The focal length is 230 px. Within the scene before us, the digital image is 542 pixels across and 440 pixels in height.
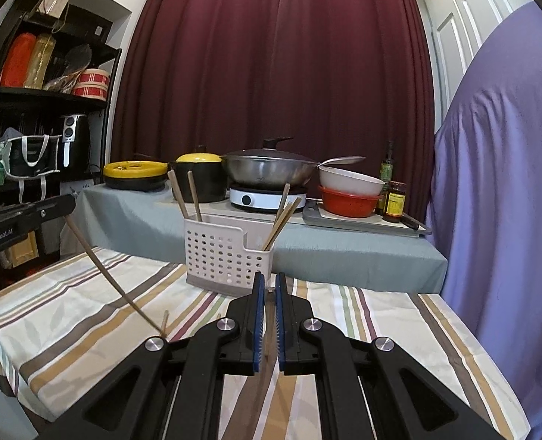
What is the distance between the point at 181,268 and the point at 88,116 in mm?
1214

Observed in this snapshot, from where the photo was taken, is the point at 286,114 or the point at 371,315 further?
the point at 286,114

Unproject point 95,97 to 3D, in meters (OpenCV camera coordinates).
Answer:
(-0.910, -0.643, 0.804)

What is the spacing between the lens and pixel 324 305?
433 millimetres

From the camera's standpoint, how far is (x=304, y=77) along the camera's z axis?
92.6 cm

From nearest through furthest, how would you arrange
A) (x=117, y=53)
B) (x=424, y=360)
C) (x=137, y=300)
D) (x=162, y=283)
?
(x=424, y=360), (x=137, y=300), (x=162, y=283), (x=117, y=53)

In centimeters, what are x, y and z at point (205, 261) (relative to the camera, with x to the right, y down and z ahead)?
(-13.2, 8.4, 44.8)

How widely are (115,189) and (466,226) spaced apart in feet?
3.996

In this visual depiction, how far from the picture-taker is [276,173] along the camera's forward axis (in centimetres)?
62.6

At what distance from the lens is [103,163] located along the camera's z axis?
1.001 meters

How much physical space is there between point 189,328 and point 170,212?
44.7cm

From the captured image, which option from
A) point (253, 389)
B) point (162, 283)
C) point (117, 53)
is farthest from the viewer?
point (117, 53)

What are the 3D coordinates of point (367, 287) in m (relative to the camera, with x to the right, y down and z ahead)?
(0.260, 0.180, 0.560)

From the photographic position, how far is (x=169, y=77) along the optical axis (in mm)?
1044

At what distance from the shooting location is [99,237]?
2.315 feet

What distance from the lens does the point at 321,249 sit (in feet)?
1.854

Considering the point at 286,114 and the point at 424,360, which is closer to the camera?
the point at 424,360

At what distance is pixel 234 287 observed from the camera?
1.462 ft

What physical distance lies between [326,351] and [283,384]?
0.246 metres

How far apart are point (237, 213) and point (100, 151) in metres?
0.948

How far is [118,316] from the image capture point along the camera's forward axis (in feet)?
1.028

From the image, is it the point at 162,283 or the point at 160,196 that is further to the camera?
the point at 160,196

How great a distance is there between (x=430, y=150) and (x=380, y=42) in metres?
0.624
